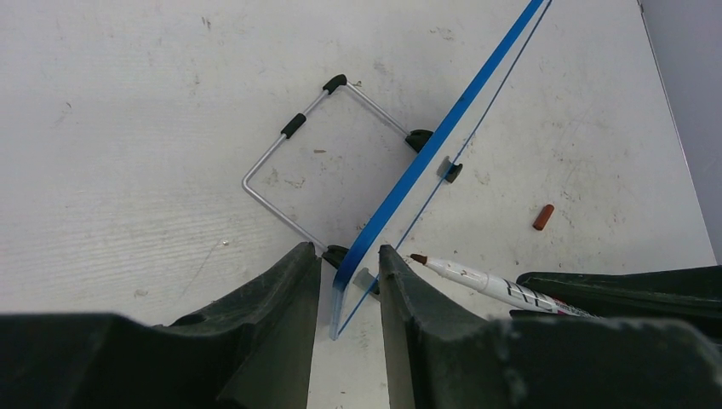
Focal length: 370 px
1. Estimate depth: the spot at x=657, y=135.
It's 25.5 in away.
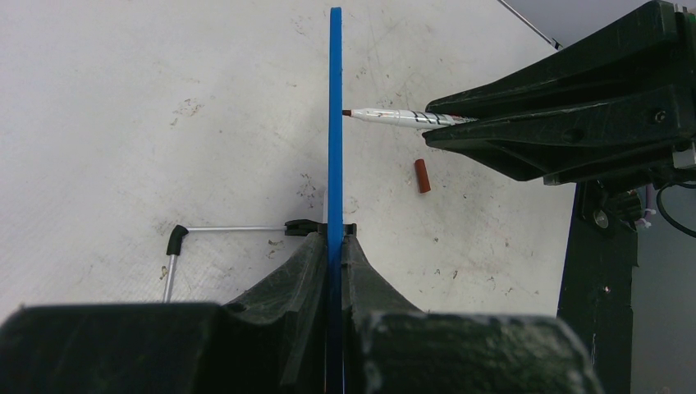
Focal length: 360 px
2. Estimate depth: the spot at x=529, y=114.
It's 7.7 in away.
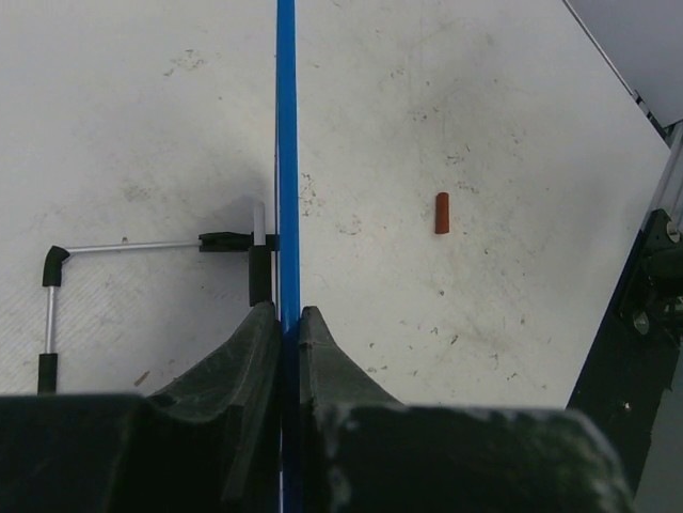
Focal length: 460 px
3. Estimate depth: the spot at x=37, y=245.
It's 11.1 in away.
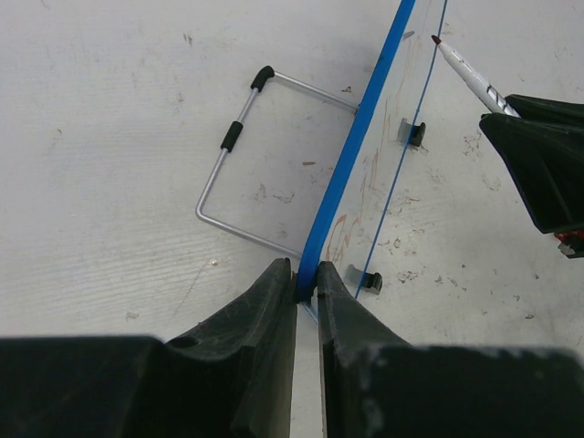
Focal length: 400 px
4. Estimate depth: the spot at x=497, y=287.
It's 15.3 in away.
